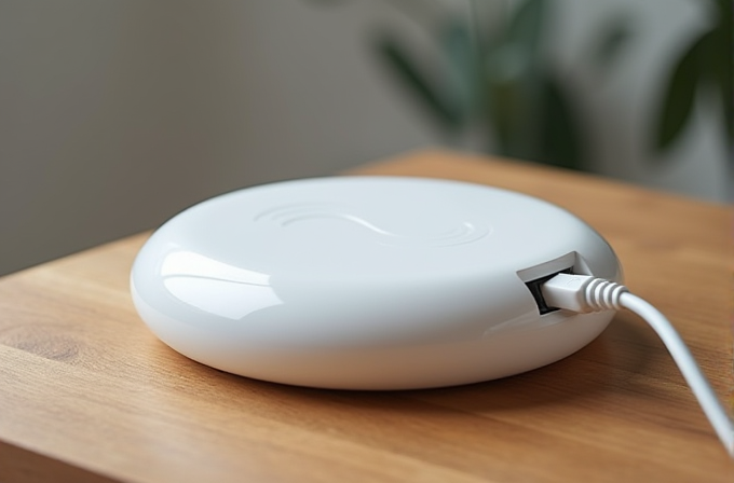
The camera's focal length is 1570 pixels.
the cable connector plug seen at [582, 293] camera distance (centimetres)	35
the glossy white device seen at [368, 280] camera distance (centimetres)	34
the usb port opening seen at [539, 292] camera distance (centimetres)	35
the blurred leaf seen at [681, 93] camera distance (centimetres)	82
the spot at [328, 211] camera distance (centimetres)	39
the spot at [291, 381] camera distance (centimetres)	34
